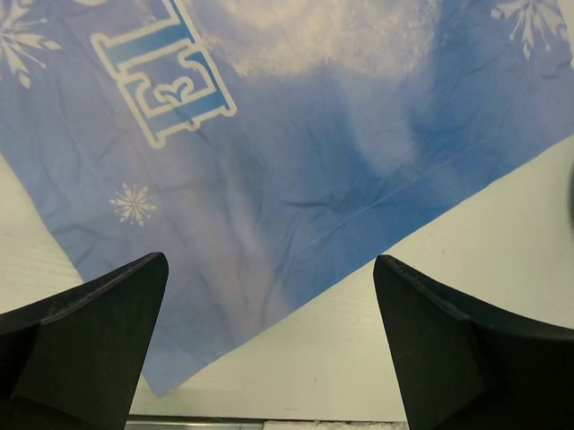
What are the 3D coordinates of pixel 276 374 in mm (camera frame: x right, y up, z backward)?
(-6, -147, -335)

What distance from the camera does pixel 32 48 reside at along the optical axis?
0.834 ft

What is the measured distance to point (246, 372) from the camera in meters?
0.326

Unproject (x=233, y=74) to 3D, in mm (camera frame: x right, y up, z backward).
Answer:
(-42, 124, -296)

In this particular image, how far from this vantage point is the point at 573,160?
428 mm

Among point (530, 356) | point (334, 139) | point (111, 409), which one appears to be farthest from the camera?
point (334, 139)

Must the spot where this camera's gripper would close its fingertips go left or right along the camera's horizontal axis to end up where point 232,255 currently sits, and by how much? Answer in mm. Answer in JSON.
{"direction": "left", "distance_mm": 39}

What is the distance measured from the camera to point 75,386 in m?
0.085

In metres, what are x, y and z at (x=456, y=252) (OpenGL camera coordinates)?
(0.193, -0.035, -0.387)

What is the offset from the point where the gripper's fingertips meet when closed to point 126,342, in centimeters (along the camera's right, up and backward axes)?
(-4.5, -2.2, 3.8)

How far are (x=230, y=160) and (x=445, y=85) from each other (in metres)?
0.239

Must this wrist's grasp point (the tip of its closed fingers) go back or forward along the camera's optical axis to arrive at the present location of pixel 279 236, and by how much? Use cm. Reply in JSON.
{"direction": "forward", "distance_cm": 17.2}

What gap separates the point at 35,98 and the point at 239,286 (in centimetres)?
21.6

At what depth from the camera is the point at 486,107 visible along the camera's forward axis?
0.380m

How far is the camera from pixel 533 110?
0.400 m

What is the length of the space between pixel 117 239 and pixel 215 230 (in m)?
0.079

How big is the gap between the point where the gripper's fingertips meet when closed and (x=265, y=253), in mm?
170

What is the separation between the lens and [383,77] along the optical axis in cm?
33.7

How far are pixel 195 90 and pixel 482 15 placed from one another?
1.035ft

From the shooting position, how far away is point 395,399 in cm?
37.9

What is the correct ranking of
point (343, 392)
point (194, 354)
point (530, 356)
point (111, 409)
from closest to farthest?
point (530, 356) < point (111, 409) < point (194, 354) < point (343, 392)

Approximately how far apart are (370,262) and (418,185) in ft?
0.307

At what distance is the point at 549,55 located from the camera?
0.400m

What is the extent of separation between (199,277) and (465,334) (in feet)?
0.836

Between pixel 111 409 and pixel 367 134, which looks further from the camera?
pixel 367 134

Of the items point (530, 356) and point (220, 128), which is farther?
point (220, 128)

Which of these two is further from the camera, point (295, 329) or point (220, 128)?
point (295, 329)
